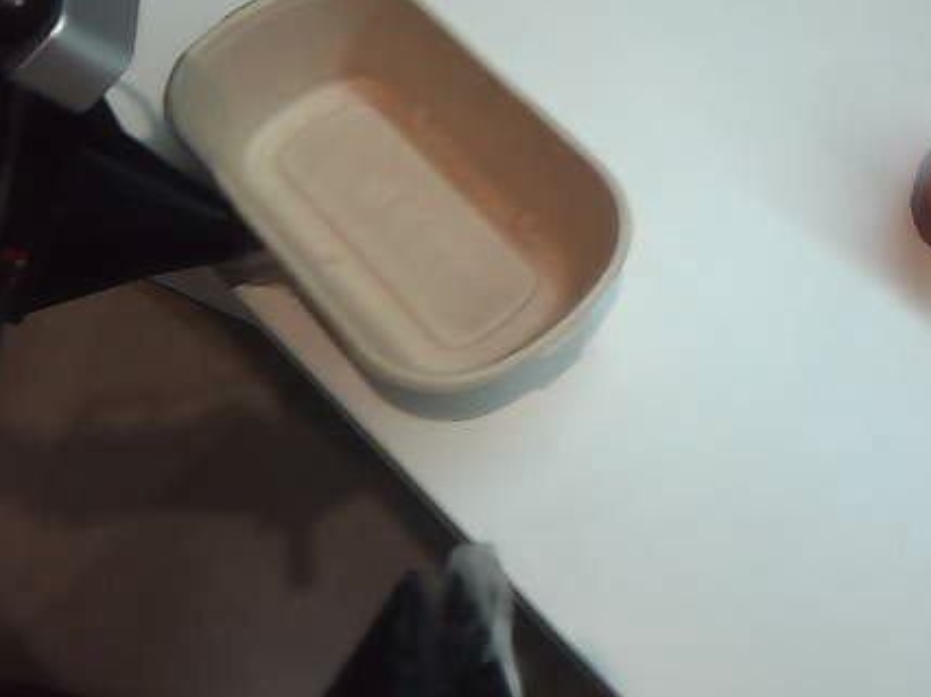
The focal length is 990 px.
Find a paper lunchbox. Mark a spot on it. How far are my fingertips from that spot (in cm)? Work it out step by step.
Where the fingertips would meet: at (441, 591), depth ≈ 9.6 cm
Paper lunchbox: at (588, 193), depth ≈ 38.4 cm
Ahead = object depth − fingertip depth = 38.4 − 9.6 = 28.8 cm
Right of the fingertips ≈ 3.0 cm
Down from the fingertips ≈ -4.1 cm
Straight-line distance = √(ahead² + right² + down²) = √(28.8² + 3.0² + (-4.1)²) = 29.2 cm
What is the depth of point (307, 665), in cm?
101.6
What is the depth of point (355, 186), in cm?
41.9
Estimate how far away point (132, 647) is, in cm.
102.3
